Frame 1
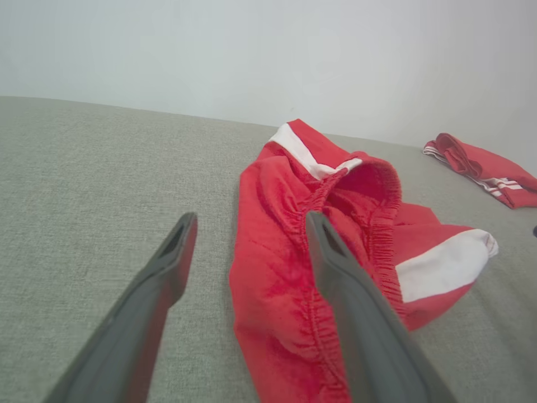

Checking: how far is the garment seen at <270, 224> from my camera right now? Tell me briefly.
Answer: 0.215 m.
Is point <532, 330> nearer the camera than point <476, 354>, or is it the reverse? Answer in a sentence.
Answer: The closer one is point <476, 354>.
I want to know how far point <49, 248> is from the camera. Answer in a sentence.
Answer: That's 0.170 m.
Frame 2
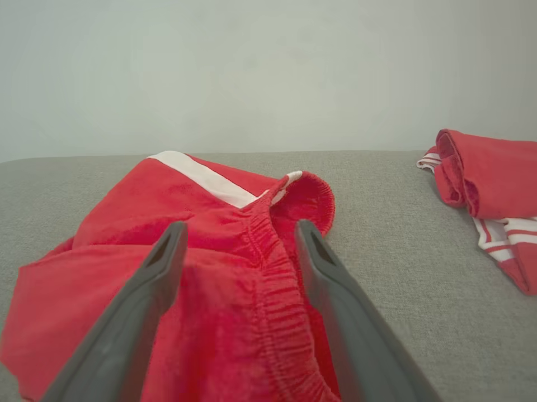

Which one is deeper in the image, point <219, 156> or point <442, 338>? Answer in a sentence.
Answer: Point <219, 156> is more distant.
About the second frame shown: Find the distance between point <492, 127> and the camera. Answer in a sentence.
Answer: It's 0.473 m away.
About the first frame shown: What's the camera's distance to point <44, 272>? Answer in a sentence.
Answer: The depth is 0.157 m.
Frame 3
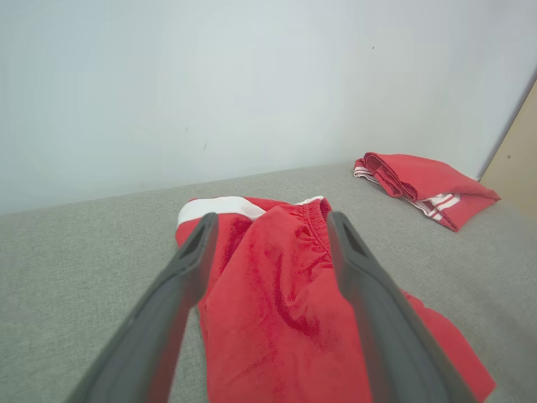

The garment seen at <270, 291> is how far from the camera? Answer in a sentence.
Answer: The depth is 0.195 m.
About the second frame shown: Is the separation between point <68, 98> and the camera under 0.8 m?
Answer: Yes
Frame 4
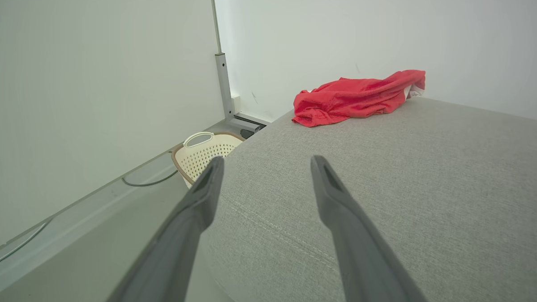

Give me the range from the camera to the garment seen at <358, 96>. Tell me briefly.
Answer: Depth: 0.395 m.
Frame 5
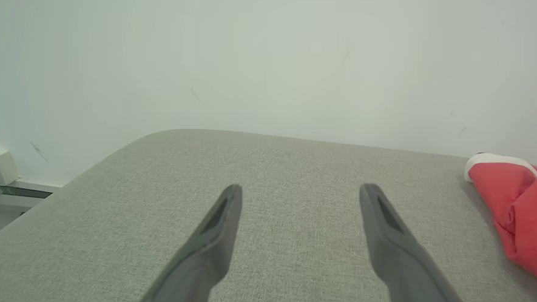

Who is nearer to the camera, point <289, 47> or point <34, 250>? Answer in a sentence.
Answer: Point <34, 250> is closer.
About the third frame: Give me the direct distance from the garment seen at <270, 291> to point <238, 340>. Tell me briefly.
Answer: Straight line: 0.043 m.
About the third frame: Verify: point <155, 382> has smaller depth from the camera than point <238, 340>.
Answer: Yes
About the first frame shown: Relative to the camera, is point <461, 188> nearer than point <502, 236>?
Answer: No
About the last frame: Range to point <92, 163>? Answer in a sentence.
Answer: Its depth is about 0.774 m.
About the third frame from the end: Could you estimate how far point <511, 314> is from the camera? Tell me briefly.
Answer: Looks like 0.265 m.
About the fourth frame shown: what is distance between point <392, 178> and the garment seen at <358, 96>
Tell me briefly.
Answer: Just about 0.182 m.
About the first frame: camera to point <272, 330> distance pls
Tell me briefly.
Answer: Somewhere near 0.155 m.
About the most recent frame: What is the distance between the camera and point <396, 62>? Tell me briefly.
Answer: Roughly 0.566 m.
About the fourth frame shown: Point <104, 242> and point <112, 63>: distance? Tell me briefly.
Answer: Somewhere around 0.519 m.
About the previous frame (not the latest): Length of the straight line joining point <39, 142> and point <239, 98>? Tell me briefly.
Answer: Close to 0.727 m.
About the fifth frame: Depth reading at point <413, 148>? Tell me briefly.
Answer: Roughly 0.616 m from the viewpoint.
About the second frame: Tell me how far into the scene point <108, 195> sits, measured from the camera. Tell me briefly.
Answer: Around 0.244 m.
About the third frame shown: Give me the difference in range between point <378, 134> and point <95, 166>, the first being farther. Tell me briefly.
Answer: Close to 0.283 m.
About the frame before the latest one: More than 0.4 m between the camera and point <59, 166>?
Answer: Yes
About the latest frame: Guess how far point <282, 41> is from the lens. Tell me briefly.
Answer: Around 0.594 m.
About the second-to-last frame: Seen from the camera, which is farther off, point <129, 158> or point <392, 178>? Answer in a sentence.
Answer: It's point <129, 158>.
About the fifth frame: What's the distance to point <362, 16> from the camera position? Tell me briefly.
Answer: Close to 0.552 m.
